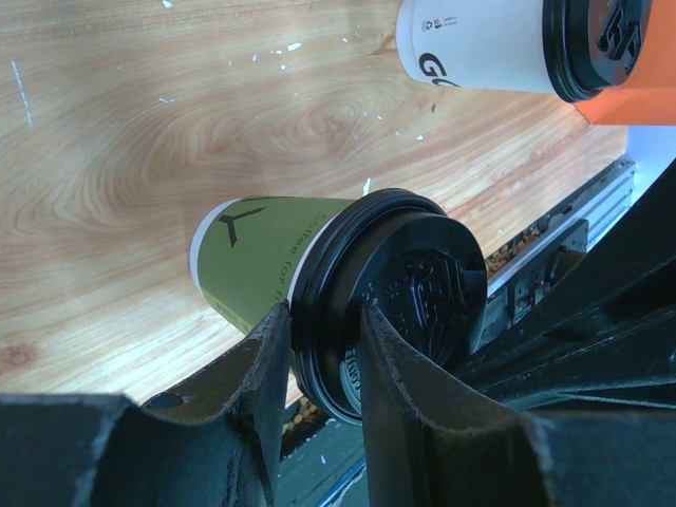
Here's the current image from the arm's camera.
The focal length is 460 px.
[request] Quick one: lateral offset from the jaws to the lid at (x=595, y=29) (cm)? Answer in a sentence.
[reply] The lateral offset of the lid at (x=595, y=29) from the gripper fingertips is 12.8 cm right.
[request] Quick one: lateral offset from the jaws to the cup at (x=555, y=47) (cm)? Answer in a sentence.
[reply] The lateral offset of the cup at (x=555, y=47) from the gripper fingertips is 10.9 cm right.
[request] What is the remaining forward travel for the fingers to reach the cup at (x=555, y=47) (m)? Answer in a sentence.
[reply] Projected onto the approach axis, the distance from the fingertips to the cup at (x=555, y=47) comes to 0.135 m.
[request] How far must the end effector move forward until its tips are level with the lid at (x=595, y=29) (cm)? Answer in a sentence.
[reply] In the gripper's forward direction, the gap from the tips to the lid at (x=595, y=29) measures 14.0 cm.
